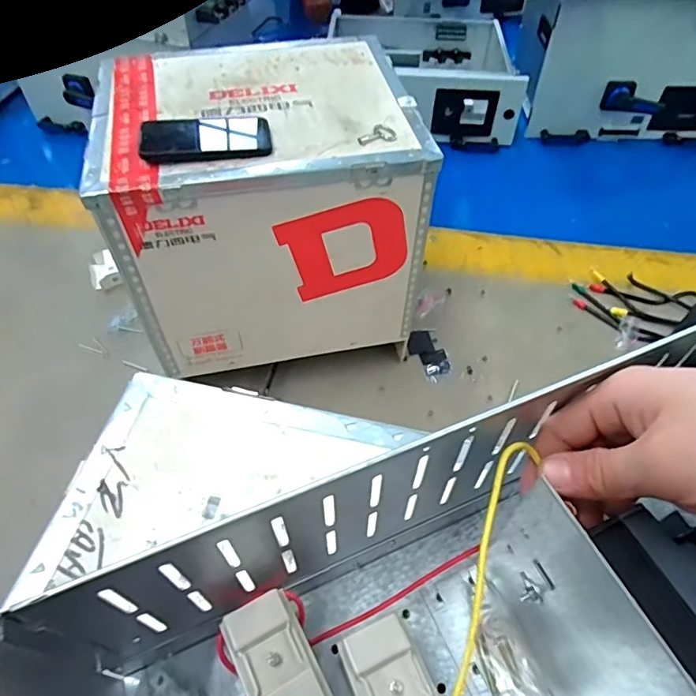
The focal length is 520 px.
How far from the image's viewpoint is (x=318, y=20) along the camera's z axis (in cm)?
192.7

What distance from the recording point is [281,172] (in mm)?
650

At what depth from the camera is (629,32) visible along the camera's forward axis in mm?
1335

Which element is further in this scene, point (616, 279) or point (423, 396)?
point (616, 279)

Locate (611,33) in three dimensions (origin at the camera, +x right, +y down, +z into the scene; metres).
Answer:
(0.675, -0.804, 1.339)

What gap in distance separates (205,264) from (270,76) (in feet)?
1.042

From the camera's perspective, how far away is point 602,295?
1151 millimetres

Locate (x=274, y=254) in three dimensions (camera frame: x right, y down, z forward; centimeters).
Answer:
(-10.7, -13.5, 75.8)

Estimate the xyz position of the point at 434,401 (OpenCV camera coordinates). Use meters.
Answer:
(0.163, 0.101, 0.989)

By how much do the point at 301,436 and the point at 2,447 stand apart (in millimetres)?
856

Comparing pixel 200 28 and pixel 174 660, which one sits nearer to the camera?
pixel 174 660

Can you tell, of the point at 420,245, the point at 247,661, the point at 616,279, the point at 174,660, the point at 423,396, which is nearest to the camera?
the point at 247,661

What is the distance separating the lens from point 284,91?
0.774 m

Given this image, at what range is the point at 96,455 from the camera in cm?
41.4

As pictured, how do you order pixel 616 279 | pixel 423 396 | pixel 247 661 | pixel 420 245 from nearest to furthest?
pixel 247 661
pixel 420 245
pixel 423 396
pixel 616 279

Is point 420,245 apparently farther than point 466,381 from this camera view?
No

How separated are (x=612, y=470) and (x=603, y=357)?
0.902m

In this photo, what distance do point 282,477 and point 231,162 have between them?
0.432 m

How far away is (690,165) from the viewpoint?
155.1 cm

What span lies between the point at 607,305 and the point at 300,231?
747 millimetres

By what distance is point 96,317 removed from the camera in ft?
3.723

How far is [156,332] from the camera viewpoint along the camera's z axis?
0.826 m

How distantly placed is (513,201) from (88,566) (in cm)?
152.8
